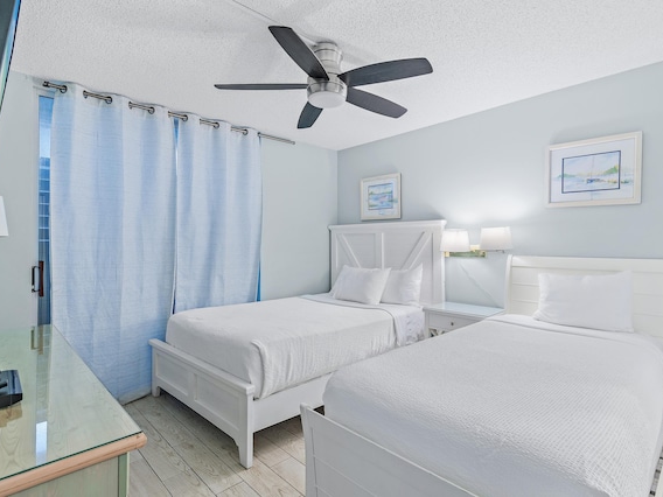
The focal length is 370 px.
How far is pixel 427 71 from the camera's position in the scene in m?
1.93

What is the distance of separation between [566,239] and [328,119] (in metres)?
2.34

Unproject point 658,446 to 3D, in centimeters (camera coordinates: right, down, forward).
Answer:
(146, 88, 158)

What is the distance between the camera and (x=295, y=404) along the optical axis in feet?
8.04

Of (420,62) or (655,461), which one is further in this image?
(420,62)

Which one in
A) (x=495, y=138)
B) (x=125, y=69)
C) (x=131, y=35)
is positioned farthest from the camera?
(x=495, y=138)

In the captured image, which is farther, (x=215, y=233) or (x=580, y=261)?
(x=215, y=233)

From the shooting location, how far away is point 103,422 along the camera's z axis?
3.50ft

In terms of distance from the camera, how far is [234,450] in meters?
2.35

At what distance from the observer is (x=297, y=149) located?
4.41m

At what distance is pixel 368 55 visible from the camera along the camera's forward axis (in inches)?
91.6

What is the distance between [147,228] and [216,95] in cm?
127

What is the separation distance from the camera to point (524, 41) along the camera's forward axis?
2147mm

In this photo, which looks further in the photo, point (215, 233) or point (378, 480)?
point (215, 233)

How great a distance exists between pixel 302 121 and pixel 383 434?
216 centimetres

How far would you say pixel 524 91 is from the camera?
2.88 m

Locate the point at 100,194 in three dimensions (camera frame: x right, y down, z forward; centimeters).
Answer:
(-183, -43, 299)

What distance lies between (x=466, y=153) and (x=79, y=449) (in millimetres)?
3482

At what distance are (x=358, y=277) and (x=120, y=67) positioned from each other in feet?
8.35

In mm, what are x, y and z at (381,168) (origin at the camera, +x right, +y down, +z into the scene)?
(590, -942, 4294)

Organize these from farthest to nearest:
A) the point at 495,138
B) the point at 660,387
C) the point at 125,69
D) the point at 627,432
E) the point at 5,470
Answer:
the point at 495,138 → the point at 125,69 → the point at 660,387 → the point at 627,432 → the point at 5,470

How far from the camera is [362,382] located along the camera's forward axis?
5.24 feet

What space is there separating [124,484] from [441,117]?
3.51 meters
